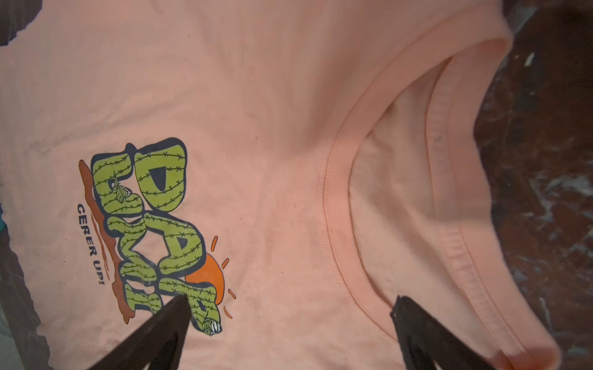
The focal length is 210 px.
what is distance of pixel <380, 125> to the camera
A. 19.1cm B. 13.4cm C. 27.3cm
B
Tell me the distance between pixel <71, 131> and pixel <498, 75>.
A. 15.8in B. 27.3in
A
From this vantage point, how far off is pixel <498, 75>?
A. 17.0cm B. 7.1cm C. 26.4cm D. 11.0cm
D
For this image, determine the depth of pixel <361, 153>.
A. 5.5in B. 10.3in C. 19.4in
A
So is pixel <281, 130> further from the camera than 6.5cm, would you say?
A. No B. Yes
B
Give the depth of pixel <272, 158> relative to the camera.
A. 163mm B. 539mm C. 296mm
A
